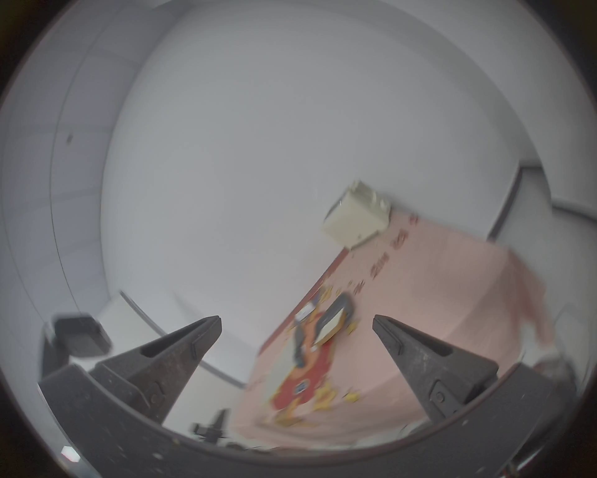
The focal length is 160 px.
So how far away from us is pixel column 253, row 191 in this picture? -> 72.0cm from the camera.
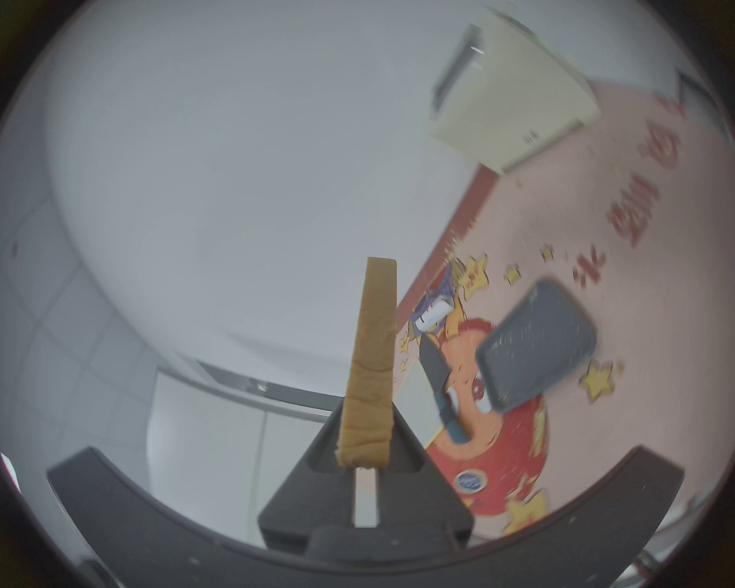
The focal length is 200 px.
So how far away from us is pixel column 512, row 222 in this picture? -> 25.9cm from the camera.
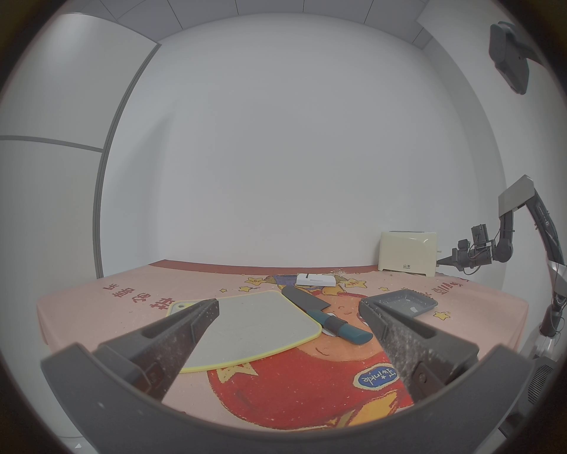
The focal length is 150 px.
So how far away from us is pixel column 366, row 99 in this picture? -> 63.6cm from the camera.
